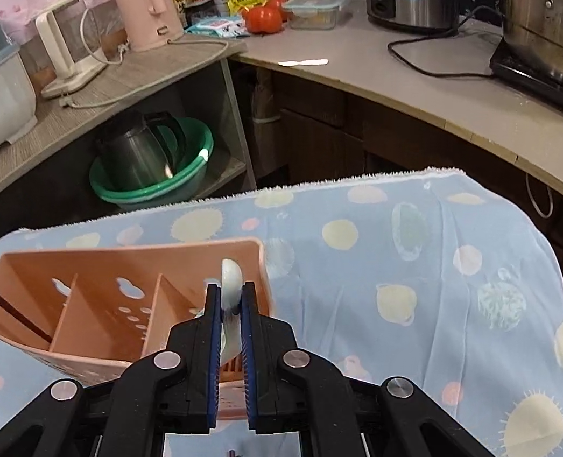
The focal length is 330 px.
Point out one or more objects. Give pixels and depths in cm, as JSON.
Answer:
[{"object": "white spoon", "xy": [231, 276], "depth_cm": 12.5}, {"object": "table", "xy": [418, 282], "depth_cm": 27.2}, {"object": "pink caddy", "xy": [100, 314], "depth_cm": 20.4}]

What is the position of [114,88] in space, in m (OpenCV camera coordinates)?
(-0.328, -0.282, 0.566)

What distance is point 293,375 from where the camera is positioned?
0.230 feet

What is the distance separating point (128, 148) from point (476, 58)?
81.1 centimetres

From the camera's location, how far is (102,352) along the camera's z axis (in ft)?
0.645

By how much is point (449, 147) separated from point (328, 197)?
0.266 m

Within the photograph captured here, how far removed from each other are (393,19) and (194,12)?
554 millimetres

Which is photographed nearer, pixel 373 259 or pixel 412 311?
pixel 412 311

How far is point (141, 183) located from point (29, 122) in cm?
32.7

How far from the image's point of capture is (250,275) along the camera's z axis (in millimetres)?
165

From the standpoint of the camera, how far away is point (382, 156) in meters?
0.660

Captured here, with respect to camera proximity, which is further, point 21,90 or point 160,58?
point 160,58

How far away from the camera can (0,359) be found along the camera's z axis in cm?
26.2

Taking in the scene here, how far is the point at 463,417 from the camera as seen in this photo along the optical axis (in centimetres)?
20.1

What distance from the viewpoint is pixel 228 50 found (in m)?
0.618

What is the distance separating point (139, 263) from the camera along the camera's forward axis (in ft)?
0.574

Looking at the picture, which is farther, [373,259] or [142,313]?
[373,259]

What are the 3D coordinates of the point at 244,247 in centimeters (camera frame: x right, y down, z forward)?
(-1.8, 0.9, 16.0)
